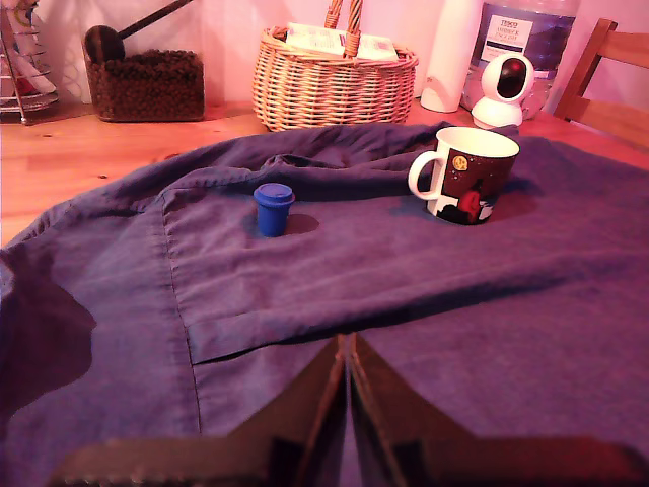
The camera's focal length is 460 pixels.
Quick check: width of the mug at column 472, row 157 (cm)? about 8 cm
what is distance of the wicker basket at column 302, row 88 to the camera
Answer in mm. about 524 mm
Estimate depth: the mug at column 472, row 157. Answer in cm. about 38 cm
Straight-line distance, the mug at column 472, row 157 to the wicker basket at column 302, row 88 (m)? about 0.23 m
